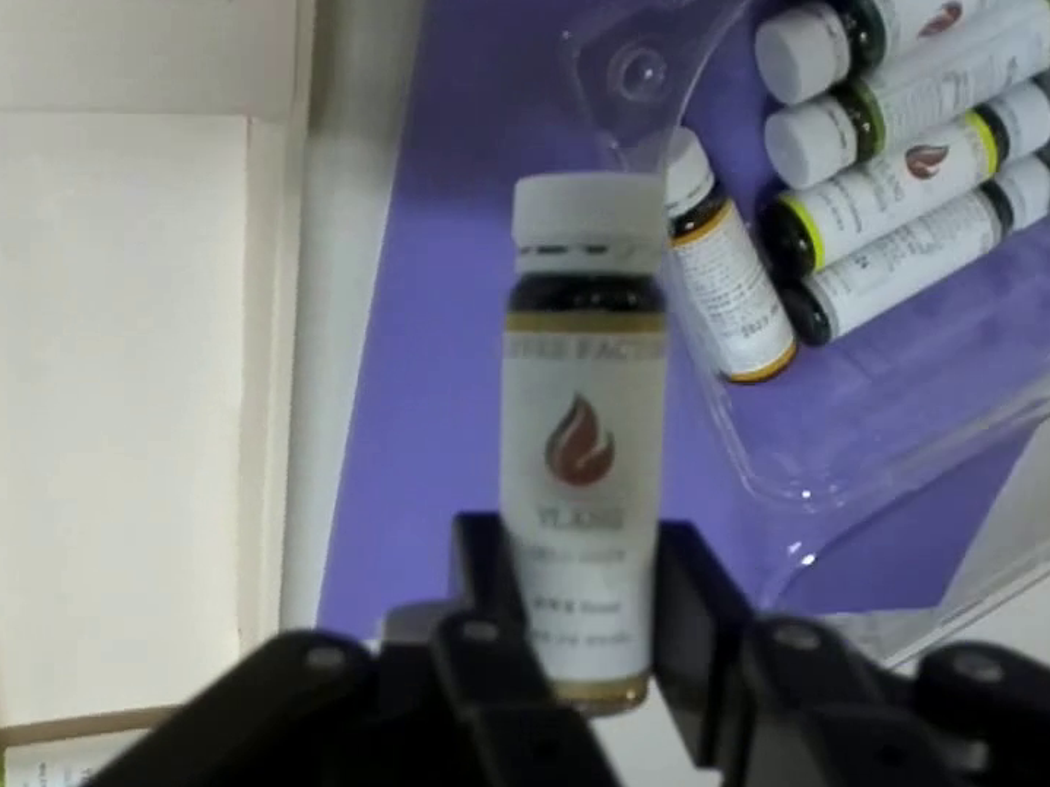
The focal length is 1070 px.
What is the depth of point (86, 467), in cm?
29.1
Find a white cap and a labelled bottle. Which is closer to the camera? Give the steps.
White cap: at (806, 60), depth ≈ 26.3 cm
Labelled bottle: at (936, 247), depth ≈ 30.3 cm
Comparison: 26.3 < 30.3
Closer to the camera: white cap
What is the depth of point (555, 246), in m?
0.16
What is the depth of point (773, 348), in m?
0.30
